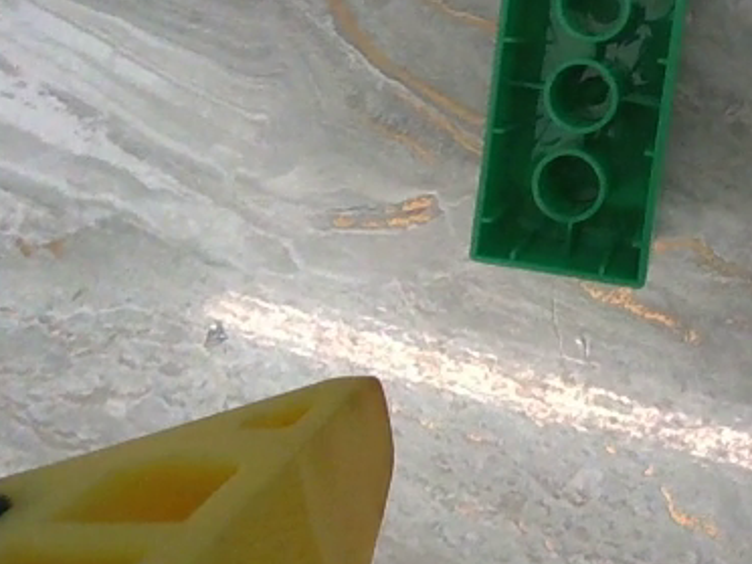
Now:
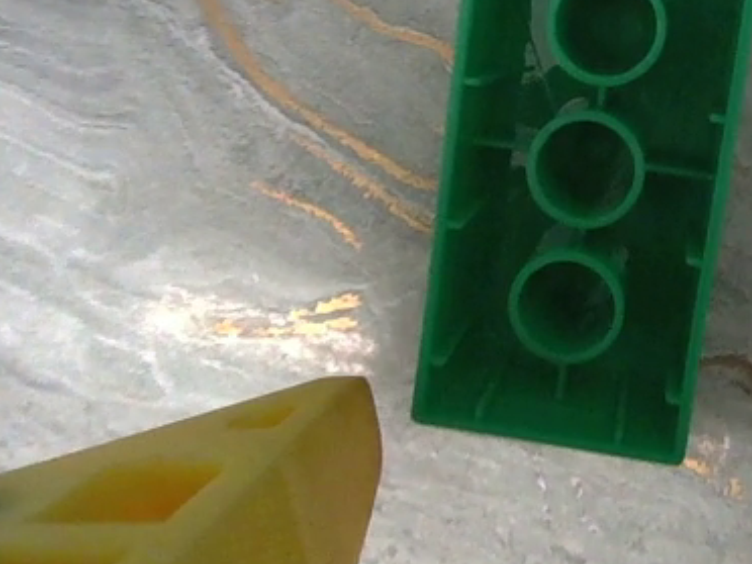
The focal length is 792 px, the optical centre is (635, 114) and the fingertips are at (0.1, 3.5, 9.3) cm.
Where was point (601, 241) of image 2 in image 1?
[592, 145]
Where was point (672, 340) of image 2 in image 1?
[637, 207]
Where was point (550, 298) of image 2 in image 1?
[560, 180]
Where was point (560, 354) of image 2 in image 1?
[566, 217]
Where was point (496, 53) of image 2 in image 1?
[525, 25]
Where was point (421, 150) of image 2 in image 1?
[475, 96]
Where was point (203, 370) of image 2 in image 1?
[324, 252]
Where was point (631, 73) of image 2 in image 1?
[609, 35]
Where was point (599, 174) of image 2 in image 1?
[590, 100]
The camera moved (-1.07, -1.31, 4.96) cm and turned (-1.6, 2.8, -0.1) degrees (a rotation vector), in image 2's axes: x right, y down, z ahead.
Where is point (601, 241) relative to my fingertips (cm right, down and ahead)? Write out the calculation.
Match in image 1: (592, 145)
Lens distortion: small
Corrected for the turn = (592, 145) rotated by (1.6, -2.8, 0.1) degrees = (553, 123)
Disparity in y = 123 - 241 = -118 px
Pixels from centre = 123 - 114 = 9 px
Depth = (focal length · move down - pixels from centre · move ahead) / disparity = (792 · (-1.31) - 9 · 4.96) / (-118) = (-1037.52 - 44.64) / (-118) = -1082.16 / (-118) = 9.2 cm
Right of the camera = (x - centre x) · depth / focal length = (601 - 635) · 9.2 / 792 = -0.4 cm
Down from the camera = (y - centre y) · depth / focal length = (241 - 114) · 9.2 / 792 = 1.5 cm
Offset = (right, down, depth) - fingertips = (-0.4, 1.5, 9.2) - (0.1, 3.5, 9.3) = (-0.5, -2.0, -0.1) cm
Is that point where the fingertips would close? no
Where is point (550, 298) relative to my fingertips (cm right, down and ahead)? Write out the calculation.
Match in image 1: (560, 180)
Lens distortion: small
Corrected for the turn = (560, 180) rotated by (1.6, -2.8, 0.1) degrees = (521, 158)
Disparity in y = 158 - 298 = -140 px
Pixels from centre = 158 - 114 = 44 px
Depth = (focal length · move down - pixels from centre · move ahead) / disparity = (792 · (-1.31) - 44 · 4.96) / (-140) = (-1037.52 - 218.24) / (-140) = -1255.76 / (-140) = 9.0 cm
Right of the camera = (x - centre x) · depth / focal length = (550 - 635) · 9.0 / 792 = -1.0 cm
Down from the camera = (y - centre y) · depth / focal length = (298 - 114) · 9.0 / 792 = 2.1 cm
Offset = (right, down, depth) - fingertips = (-1.0, 2.1, 9.0) - (0.1, 3.5, 9.3) = (-1.1, -1.4, -0.3) cm
Is that point where the fingertips would close? maybe
